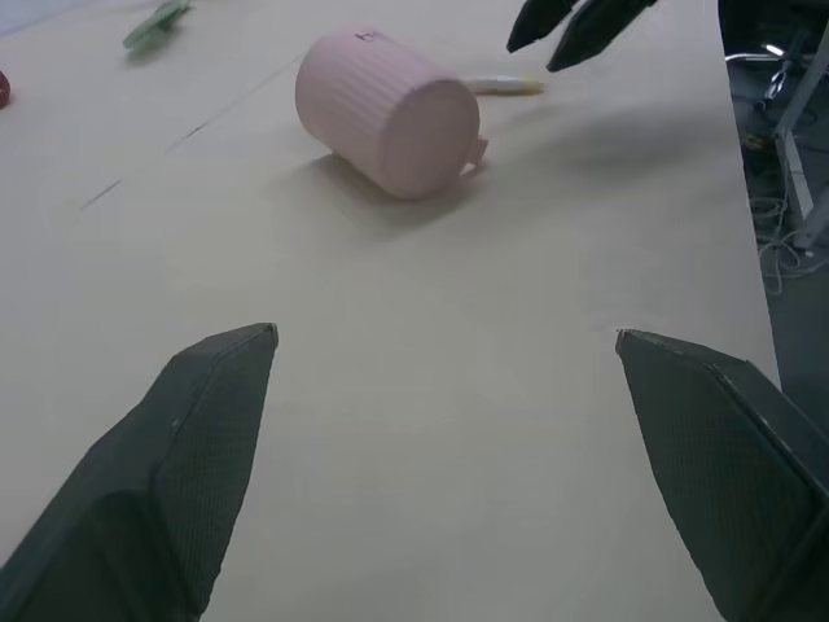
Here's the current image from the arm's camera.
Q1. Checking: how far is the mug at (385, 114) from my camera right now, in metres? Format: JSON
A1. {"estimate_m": 0.248}

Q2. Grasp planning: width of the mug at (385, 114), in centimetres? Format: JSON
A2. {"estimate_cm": 6.5}

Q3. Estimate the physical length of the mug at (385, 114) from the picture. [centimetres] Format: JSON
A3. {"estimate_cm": 10.7}

